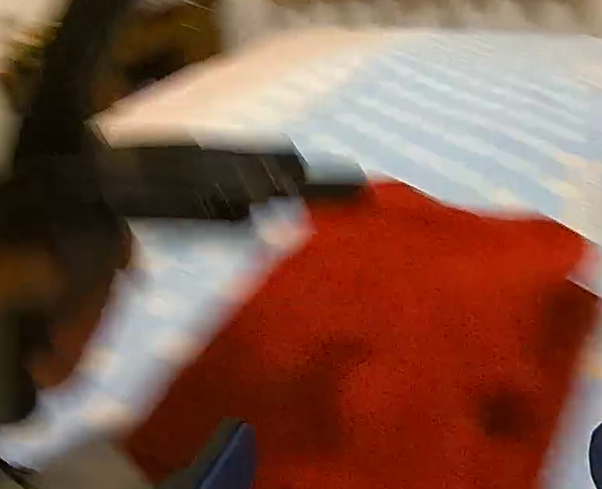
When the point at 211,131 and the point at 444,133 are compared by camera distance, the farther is the point at 211,131.
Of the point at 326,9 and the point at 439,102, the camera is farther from the point at 326,9.
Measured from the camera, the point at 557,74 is 0.710 metres away.
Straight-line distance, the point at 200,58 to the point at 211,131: 1.909 metres.
